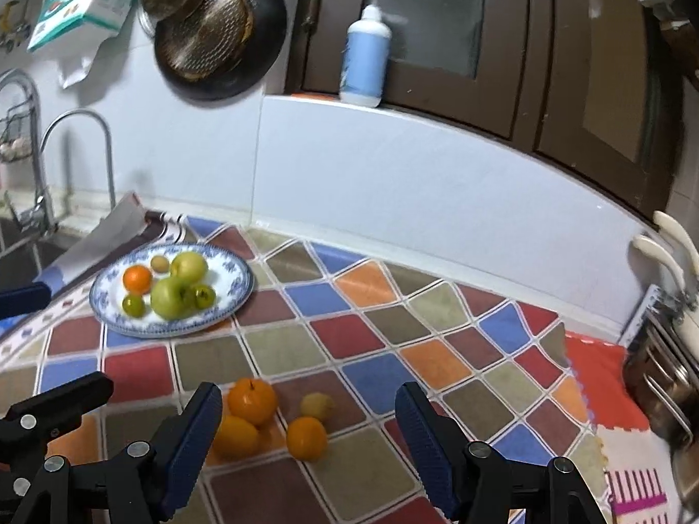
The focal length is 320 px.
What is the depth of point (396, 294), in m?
0.435
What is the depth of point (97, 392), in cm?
10.9
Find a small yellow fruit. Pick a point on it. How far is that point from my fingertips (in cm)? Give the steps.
Where the fingertips would meet: pixel (311, 387), depth ≈ 12.9 cm
Small yellow fruit: pixel (318, 405), depth ≈ 24.7 cm
Ahead = object depth − fingertip depth = 24.7 − 12.9 = 11.8 cm
Right of the fingertips ≈ 0.7 cm
Down from the fingertips ≈ 4.9 cm
Straight-line distance = √(ahead² + right² + down²) = √(11.8² + 0.7² + 4.9²) = 12.8 cm
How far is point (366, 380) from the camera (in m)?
0.306
